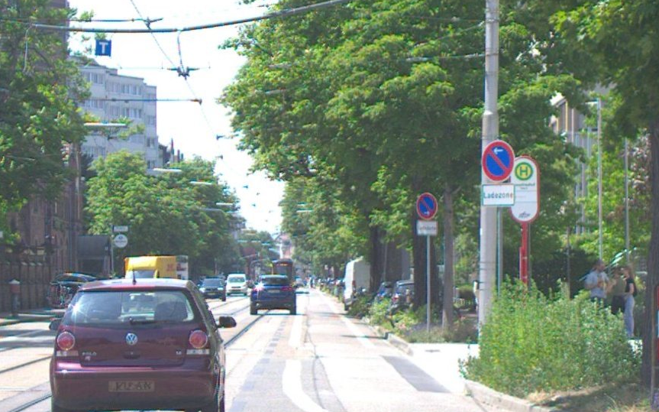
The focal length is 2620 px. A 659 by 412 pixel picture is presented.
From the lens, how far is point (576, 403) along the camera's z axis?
2987 cm

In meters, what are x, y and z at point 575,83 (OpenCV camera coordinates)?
(5.49, -2.70, 59.06)

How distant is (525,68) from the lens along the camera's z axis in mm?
65000

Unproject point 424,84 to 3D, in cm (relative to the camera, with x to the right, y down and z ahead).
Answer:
(212, -267, 5830)

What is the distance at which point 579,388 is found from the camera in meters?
31.4

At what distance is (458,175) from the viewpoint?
204 ft

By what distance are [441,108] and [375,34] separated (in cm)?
296

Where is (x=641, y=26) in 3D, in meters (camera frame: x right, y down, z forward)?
(2.57, -1.47, 21.84)

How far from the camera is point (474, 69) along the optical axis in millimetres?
61477

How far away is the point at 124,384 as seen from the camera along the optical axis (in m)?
23.6

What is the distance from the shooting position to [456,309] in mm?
69127

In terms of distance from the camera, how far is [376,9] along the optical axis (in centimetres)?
6085

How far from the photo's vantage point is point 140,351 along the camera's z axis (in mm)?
23974
